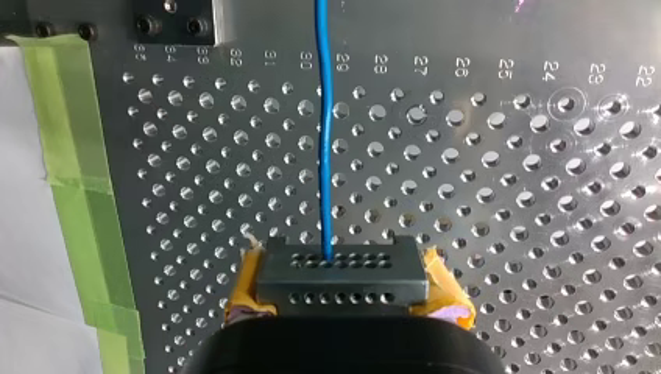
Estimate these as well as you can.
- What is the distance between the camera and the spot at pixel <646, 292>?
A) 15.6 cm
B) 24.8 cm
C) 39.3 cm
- B) 24.8 cm
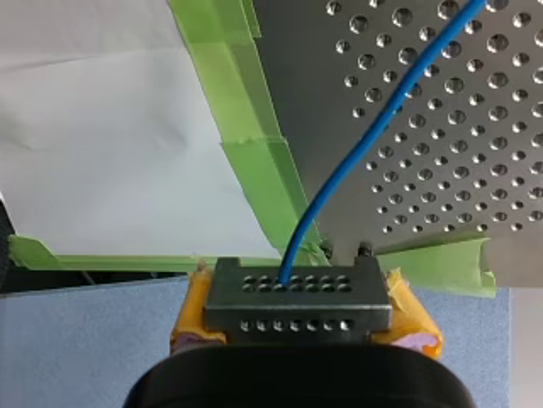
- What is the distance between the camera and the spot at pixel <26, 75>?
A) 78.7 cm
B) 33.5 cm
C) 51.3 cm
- B) 33.5 cm
